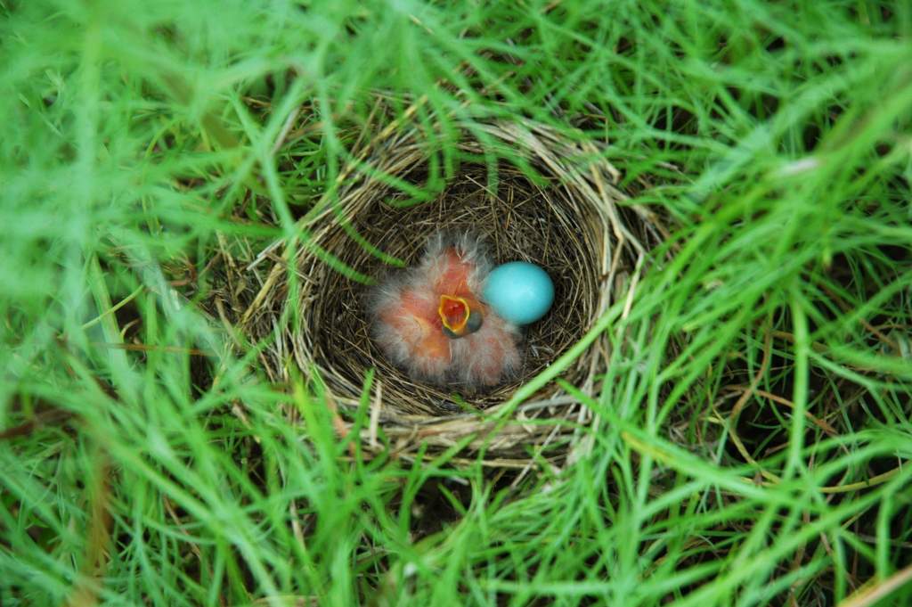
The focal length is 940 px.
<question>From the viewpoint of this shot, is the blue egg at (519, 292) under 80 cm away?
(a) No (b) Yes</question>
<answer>b</answer>
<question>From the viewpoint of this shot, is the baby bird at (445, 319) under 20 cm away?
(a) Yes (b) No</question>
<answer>b</answer>
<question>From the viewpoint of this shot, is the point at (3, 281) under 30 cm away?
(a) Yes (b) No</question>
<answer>a</answer>
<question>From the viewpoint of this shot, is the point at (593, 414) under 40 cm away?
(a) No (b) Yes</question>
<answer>b</answer>
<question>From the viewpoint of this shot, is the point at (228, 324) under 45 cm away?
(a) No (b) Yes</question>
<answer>b</answer>
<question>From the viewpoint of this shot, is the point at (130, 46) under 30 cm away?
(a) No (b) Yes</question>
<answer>b</answer>
